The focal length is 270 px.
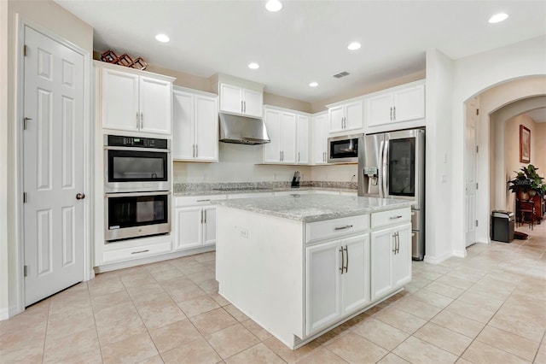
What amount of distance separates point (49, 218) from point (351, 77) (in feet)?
14.6

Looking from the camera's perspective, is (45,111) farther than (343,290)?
Yes

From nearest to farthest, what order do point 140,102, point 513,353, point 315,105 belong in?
point 513,353
point 140,102
point 315,105

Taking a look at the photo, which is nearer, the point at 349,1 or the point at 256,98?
the point at 349,1

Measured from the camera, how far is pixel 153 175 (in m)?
3.44

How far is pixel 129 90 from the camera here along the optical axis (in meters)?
3.26

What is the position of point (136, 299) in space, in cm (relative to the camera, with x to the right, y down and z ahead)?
(-126, 109, 249)

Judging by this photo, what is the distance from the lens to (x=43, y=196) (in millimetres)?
2465

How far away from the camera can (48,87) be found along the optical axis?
2490 millimetres

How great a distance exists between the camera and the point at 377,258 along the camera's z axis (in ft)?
7.22

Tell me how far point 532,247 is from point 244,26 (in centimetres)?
534

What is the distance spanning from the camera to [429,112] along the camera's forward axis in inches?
140

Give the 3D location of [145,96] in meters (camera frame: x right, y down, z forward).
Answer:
(-1.60, -1.07, 3.39)

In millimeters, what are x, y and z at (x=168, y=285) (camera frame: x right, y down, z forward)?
(-1090, 1081, 2809)

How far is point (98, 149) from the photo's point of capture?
3.04 m

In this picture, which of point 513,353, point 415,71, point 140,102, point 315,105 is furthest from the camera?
point 315,105

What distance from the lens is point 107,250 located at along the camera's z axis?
3.14 meters

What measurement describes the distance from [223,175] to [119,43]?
2.39 meters

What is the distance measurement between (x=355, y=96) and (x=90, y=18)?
14.0ft

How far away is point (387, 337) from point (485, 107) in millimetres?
4463

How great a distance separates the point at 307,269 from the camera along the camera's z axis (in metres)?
1.70

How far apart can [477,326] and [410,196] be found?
1.88 meters

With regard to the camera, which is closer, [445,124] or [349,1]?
[349,1]
